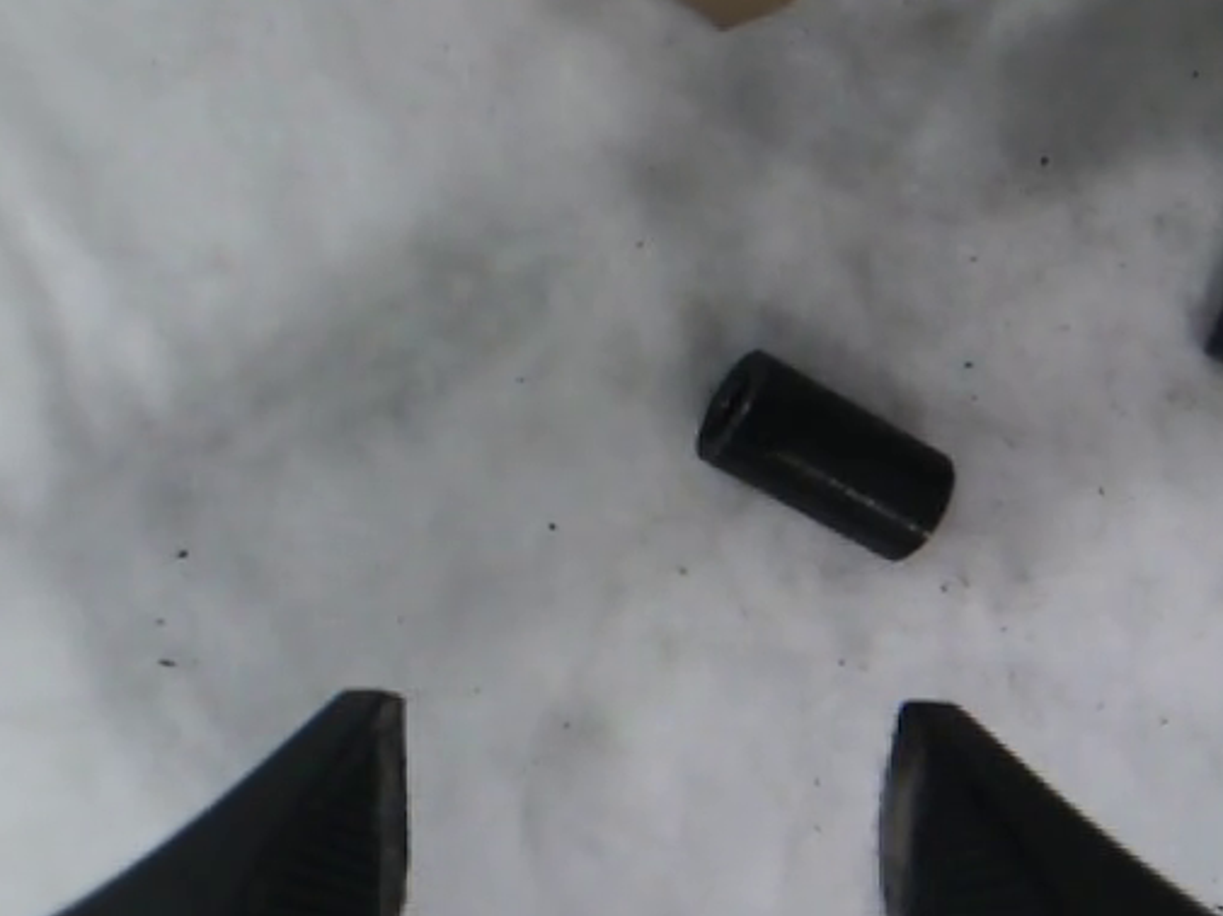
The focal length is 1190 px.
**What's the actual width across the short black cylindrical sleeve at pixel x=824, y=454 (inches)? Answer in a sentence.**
Edge to edge, the short black cylindrical sleeve at pixel x=824, y=454 spans 0.6 in.

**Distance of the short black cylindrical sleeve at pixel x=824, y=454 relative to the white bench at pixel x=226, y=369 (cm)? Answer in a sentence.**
The vector from the white bench at pixel x=226, y=369 to the short black cylindrical sleeve at pixel x=824, y=454 has a length of 8.2 cm.

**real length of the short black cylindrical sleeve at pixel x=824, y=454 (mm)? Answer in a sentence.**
A ruler laid along the short black cylindrical sleeve at pixel x=824, y=454 would read about 36 mm.

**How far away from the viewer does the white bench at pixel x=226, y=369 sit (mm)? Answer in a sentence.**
Relative to the camera, the white bench at pixel x=226, y=369 sits at a depth of 163 mm.

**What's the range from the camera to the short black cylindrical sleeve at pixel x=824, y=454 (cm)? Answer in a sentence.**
The distance from the camera to the short black cylindrical sleeve at pixel x=824, y=454 is 16.1 cm.

